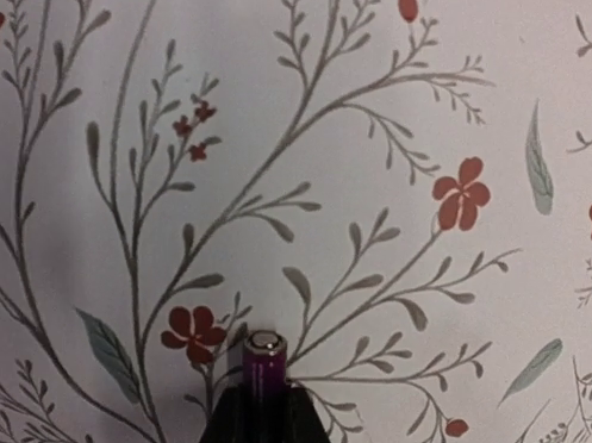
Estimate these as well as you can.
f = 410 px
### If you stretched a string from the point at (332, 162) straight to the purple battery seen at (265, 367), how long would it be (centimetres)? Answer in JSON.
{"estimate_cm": 4.9}

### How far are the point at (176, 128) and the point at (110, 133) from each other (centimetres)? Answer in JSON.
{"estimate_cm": 1.4}

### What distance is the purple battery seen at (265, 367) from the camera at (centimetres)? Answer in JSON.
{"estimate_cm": 9.0}

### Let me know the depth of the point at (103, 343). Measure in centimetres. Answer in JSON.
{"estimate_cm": 8.8}

